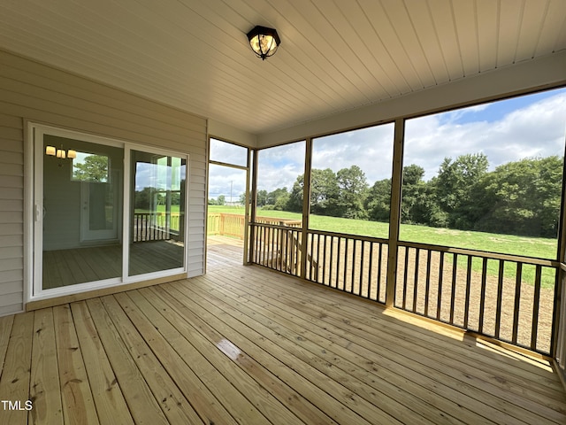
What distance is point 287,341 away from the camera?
2.19 metres

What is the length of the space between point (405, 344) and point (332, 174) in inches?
97.0

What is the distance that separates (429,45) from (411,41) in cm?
18

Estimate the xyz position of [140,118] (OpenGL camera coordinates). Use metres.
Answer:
(-2.01, 1.32, -3.29)

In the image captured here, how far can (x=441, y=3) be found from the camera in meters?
1.61

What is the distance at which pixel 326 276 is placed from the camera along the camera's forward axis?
208 inches

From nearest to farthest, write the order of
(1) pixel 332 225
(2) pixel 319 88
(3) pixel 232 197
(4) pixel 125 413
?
(4) pixel 125 413 → (2) pixel 319 88 → (1) pixel 332 225 → (3) pixel 232 197

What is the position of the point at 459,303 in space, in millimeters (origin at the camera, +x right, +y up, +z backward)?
(2459, -1263, -3268)

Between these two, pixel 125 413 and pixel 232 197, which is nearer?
pixel 125 413

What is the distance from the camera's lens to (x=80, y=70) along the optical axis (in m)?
2.66

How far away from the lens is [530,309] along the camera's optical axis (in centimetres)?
254

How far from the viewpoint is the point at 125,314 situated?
8.48ft

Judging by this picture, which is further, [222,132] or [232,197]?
[232,197]

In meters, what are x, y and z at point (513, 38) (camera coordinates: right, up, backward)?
(1.87, 1.41, -1.90)

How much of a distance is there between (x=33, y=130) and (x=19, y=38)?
867 millimetres

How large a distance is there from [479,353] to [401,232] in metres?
1.38

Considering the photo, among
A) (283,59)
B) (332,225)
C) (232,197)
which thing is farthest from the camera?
(232,197)

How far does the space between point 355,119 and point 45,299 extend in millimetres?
4485

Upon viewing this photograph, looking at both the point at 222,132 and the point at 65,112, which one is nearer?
the point at 65,112

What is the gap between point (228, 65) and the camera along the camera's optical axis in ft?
7.97

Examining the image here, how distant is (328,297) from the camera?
3.36 m

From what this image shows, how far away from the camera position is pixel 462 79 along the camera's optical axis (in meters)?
2.50

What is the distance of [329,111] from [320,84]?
813 millimetres
